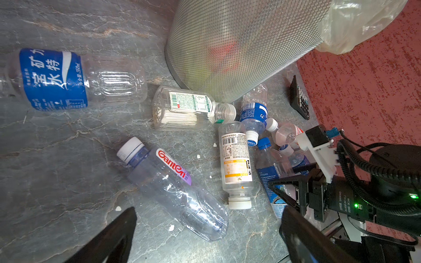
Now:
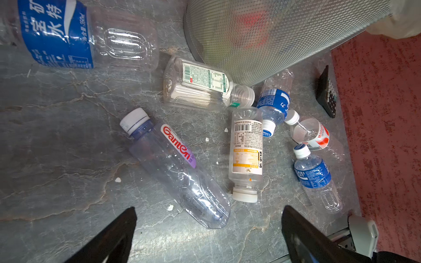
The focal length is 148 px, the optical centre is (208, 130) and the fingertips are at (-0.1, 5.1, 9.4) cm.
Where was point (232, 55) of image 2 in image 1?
[211, 79]
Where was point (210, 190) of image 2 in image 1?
[207, 203]
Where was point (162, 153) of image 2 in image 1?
[159, 176]
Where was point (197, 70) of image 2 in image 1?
[183, 96]
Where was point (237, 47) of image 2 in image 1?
[214, 72]
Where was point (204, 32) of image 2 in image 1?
[185, 63]
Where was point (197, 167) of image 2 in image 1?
[193, 184]
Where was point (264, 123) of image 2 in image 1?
[248, 134]
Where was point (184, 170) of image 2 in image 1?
[181, 188]
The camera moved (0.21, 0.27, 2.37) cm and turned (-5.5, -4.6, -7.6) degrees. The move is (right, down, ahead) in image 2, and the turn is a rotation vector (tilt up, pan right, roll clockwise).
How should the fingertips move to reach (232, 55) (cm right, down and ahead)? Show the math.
Same point in image 1: (211, 79)
Lens distortion: small
With the camera's turn undone = (211, 79) rotated by (5.5, 4.6, 7.6) degrees = (231, 64)
Parallax in y = 64 - 55 = 9 px, too small to triangulate
Depth by eye: about 23.7 cm
Right of the camera: about 3.8 cm
Down from the camera: about -11.3 cm
From the fingertips = (right, down, depth) - fingertips = (3.8, -11.3, 23.7) - (-0.1, 5.1, 9.4) = (3.9, -16.4, 14.3) cm
Would closing now pinch that exact spot? no
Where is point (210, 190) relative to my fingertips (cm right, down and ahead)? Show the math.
Same point in image 1: (207, 203)
Lens distortion: small
With the camera's turn undone = (207, 203) rotated by (5.5, 4.6, 7.6) degrees = (210, 186)
Parallax in y = 186 - 190 = -4 px, too small to triangulate
Depth by eye: about 19.6 cm
Right of the camera: about 0.2 cm
Down from the camera: about 7.4 cm
From the fingertips = (right, down, depth) - fingertips = (0.2, 7.4, 19.6) - (-0.1, 5.1, 9.4) = (0.3, 2.3, 10.2) cm
Would closing now pinch that exact spot? no
